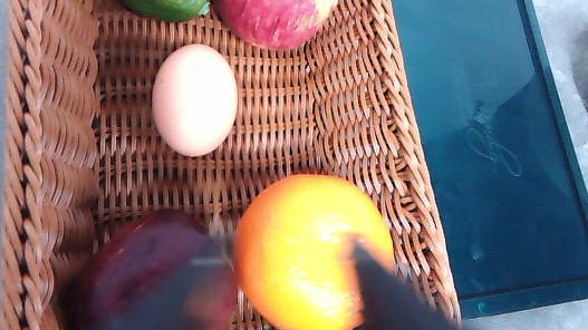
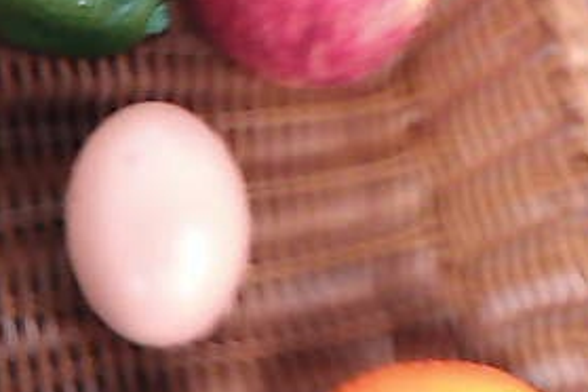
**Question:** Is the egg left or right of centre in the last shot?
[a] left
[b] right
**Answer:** [a] left

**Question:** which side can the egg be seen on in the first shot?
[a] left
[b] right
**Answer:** [a] left

